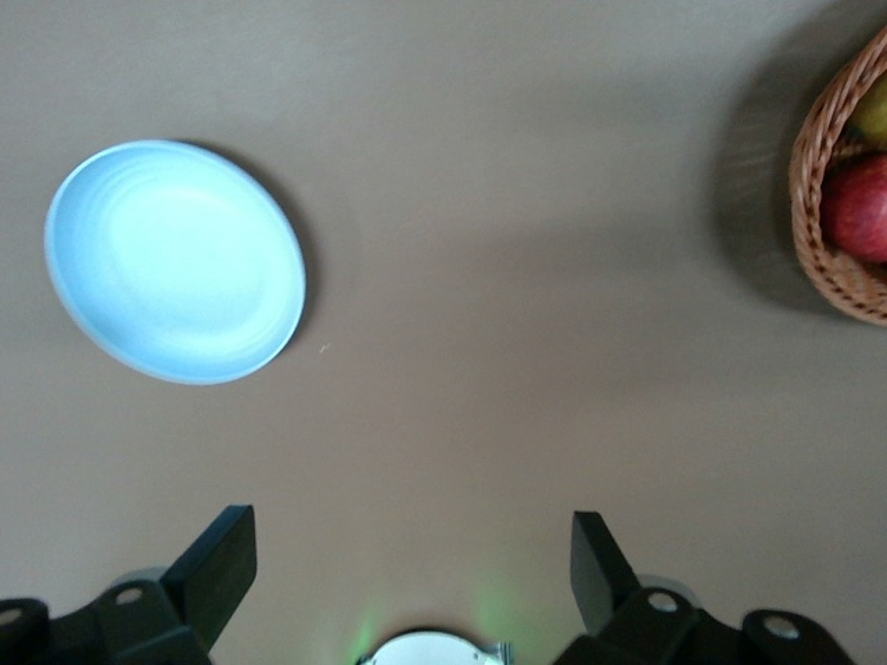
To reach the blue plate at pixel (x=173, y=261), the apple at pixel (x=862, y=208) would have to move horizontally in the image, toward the left.
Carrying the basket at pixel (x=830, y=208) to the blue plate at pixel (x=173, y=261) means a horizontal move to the left in the frame.
